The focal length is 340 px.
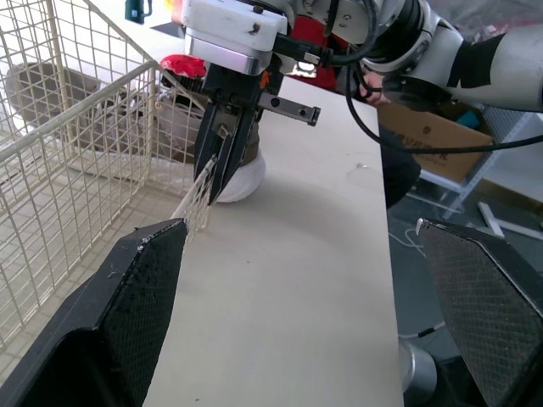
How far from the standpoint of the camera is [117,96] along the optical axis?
232 millimetres

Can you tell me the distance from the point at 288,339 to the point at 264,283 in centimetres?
5.3

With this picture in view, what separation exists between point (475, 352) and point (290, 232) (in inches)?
11.05

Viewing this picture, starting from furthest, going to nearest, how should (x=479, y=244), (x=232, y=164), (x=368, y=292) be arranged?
(x=368, y=292) → (x=232, y=164) → (x=479, y=244)

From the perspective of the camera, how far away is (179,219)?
0.092 meters

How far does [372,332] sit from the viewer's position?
11.41 inches

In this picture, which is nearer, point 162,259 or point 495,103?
point 162,259

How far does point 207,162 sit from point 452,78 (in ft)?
0.797

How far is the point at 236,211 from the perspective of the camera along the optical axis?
1.160 feet

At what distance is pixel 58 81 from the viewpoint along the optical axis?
27.7cm

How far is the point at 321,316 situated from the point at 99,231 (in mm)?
204

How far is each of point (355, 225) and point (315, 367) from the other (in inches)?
7.33

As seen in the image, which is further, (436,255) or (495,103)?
(495,103)

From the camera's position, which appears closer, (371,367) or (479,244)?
(479,244)

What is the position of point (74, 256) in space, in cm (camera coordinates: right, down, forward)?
(-15.6, 4.2, 26.2)

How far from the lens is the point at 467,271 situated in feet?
0.246

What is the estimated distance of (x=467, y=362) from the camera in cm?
7.6

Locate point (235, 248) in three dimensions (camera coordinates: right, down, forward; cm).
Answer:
(-3.4, 4.2, 31.7)

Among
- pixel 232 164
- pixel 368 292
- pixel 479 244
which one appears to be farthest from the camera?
pixel 368 292

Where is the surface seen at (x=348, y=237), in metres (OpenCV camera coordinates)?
(0.085, 0.039, 0.374)

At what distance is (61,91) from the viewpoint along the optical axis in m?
0.274

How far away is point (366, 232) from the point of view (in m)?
0.390

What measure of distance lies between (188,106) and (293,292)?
201mm
